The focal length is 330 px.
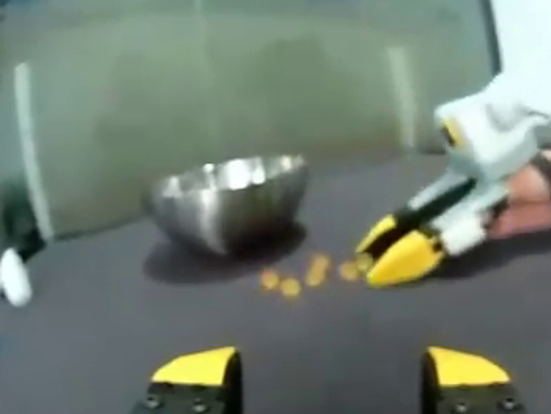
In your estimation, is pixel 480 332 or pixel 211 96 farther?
pixel 211 96

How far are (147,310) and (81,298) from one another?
11.0 cm

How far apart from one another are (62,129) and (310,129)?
0.620m

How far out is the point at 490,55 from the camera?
1132 mm

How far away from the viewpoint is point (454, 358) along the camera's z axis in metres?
0.088

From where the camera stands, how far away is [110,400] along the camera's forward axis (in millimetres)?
172

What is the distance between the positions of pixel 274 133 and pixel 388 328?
0.678 m

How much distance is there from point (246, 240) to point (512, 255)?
26.2 centimetres

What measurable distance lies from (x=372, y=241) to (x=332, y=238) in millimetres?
83

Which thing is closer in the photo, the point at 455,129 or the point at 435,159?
the point at 455,129

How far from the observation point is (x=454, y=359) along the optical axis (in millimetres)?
87

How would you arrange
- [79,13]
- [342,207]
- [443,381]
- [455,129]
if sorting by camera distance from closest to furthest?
[443,381]
[455,129]
[342,207]
[79,13]

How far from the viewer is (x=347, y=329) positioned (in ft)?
0.705

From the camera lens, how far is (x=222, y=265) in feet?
1.185

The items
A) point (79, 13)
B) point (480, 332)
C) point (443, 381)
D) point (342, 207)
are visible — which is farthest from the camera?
point (79, 13)

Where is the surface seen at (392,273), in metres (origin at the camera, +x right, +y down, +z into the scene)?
(0.092, 0.053, 0.250)

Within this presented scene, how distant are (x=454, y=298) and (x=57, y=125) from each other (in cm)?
75.5

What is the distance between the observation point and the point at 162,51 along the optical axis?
26.16 inches

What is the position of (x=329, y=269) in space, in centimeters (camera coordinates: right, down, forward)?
(5.0, 5.9, 30.6)

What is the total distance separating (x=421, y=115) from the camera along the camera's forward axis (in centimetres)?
101.4

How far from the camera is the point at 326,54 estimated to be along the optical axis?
0.838m

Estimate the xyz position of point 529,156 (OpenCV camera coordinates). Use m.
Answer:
(0.206, -0.041, 0.213)

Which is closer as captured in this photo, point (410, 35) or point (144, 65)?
point (144, 65)
